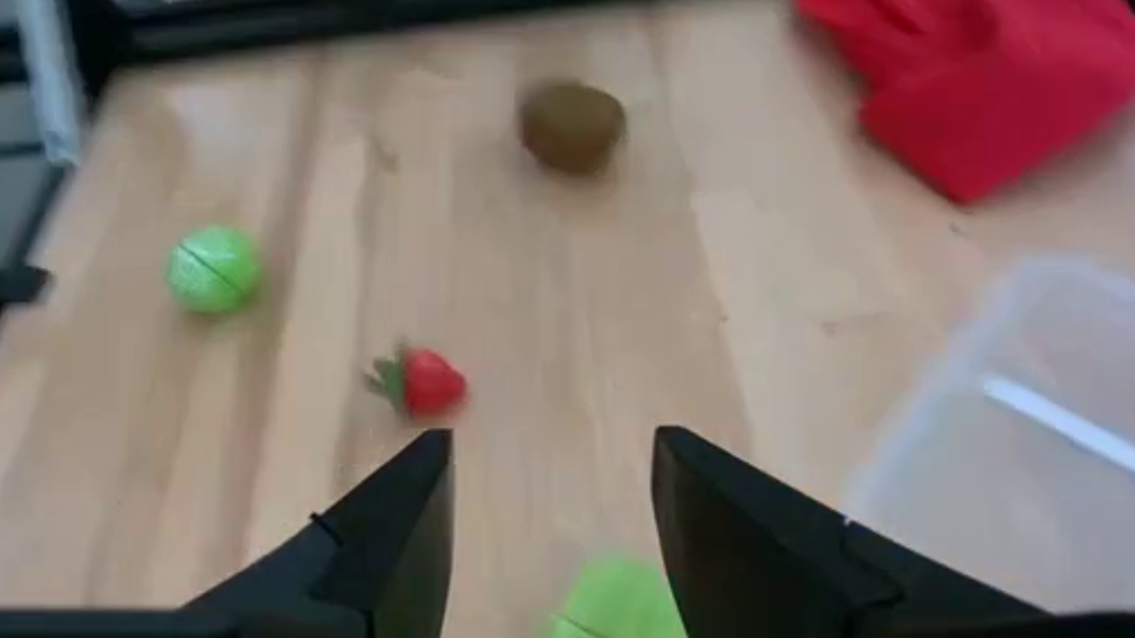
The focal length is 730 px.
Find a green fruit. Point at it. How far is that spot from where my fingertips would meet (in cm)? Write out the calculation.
Where the fingertips would meet: pixel (552, 458), depth ≈ 10.9 cm
Green fruit: pixel (215, 264), depth ≈ 39.5 cm
Forward = object depth − fingertip depth = 39.5 − 10.9 = 28.6 cm
Right of the fingertips ≈ -15.4 cm
Down from the fingertips ≈ -5.6 cm
Straight-line distance = √(forward² + right² + down²) = √(28.6² + (-15.4)² + (-5.6)²) = 33.0 cm
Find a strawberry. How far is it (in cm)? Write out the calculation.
Position in the image: (416, 377)
Edge pixels: (386, 358), (452, 406)
Size in the image = √((452 − 386)² + (406 − 358)²) = 82 px
Physical size ≈ 3.9 cm
Depth = focal length × physical size / size in the image = 730 × 3.9 / 82 = 34.7 cm
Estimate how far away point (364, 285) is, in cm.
42.1
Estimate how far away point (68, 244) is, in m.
0.477
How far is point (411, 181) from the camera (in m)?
0.468
